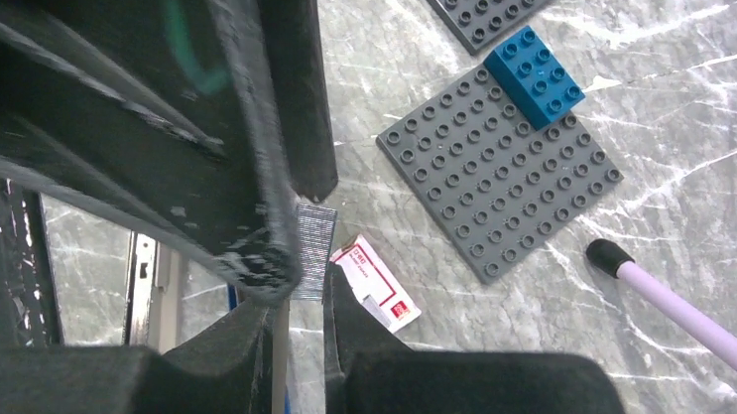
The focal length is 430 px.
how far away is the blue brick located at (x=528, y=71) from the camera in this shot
The estimated depth of the blue brick located at (x=528, y=71) from the camera is 28.8 centimetres.
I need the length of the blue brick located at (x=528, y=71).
Measured end to end, the blue brick located at (x=528, y=71) is approximately 6.3 centimetres.
